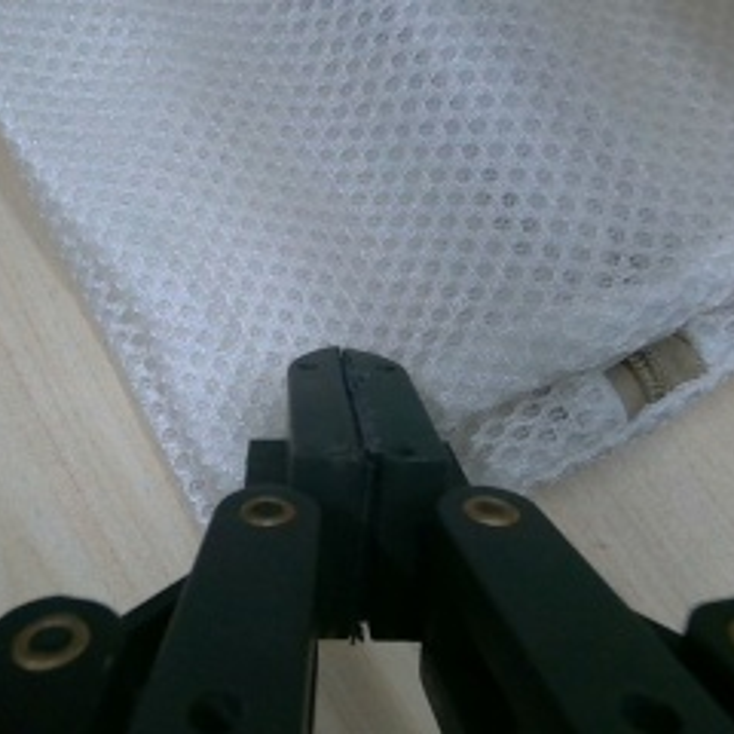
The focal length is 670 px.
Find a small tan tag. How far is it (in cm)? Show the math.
Pixel: (659, 368)
Edge pixels: (618, 394), (692, 349)
Span in the image = sqrt((692 - 618)^2 + (394 - 349)^2) = 87 px
Actual span ≈ 1.5 cm
Depth = focal length * actual span / span in the image = 670 * 1.5 / 87 = 11.6 cm
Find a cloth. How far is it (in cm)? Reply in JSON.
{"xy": [463, 169], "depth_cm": 12.2}
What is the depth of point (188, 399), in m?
0.112
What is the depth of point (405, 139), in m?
0.126
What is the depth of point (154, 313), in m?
0.121
